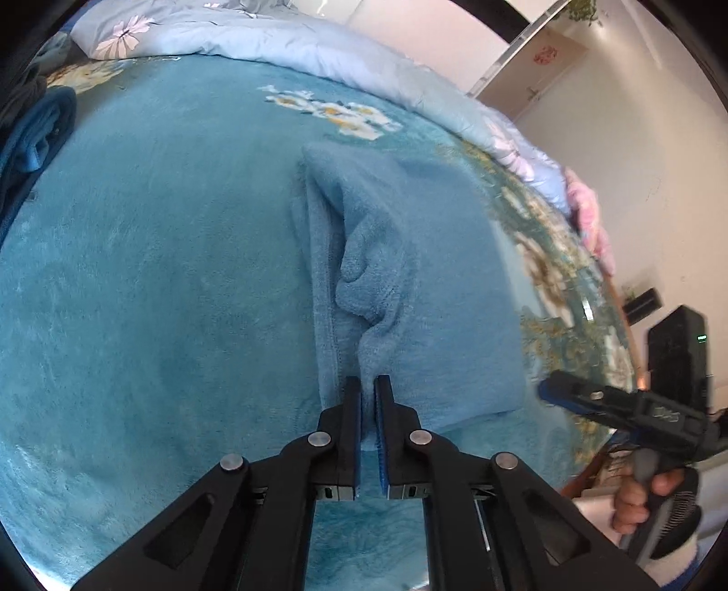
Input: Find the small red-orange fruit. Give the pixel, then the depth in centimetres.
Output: I'd need a view that shows the small red-orange fruit, and this one doesn't.
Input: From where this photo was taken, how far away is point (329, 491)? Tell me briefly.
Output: Maybe 6.3 centimeters.
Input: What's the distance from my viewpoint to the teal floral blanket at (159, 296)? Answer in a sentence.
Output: It's 12.1 centimeters away.
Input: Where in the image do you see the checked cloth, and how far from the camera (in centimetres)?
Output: The camera can't see the checked cloth from here.
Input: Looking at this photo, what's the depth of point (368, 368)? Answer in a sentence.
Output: Its depth is about 12.1 centimeters.
